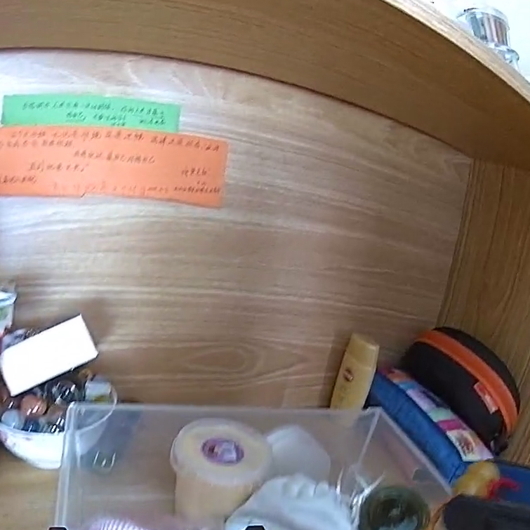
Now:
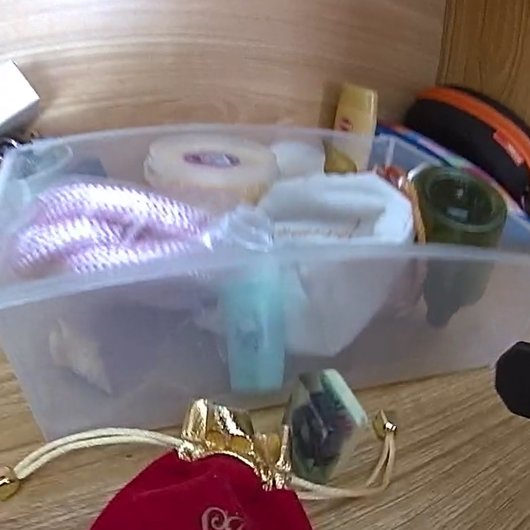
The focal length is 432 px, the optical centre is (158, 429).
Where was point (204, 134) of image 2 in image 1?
[222, 418]
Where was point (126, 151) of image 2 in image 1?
[160, 428]
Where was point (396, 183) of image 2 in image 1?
[350, 502]
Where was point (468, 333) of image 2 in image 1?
out of view
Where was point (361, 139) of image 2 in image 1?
[348, 416]
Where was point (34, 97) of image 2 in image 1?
[94, 354]
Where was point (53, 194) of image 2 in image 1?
[110, 528]
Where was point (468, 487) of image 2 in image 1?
out of view
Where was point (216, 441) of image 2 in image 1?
out of view
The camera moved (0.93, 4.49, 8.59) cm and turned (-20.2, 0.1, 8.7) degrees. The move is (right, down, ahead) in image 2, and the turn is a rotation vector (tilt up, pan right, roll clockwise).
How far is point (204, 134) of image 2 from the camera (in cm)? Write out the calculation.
In image 1: (222, 418)
Lens distortion: too large to triangulate
Depth ≈ 20.5 cm
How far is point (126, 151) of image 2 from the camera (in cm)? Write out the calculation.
In image 1: (160, 428)
Lens distortion: too large to triangulate
Depth ≈ 20.8 cm
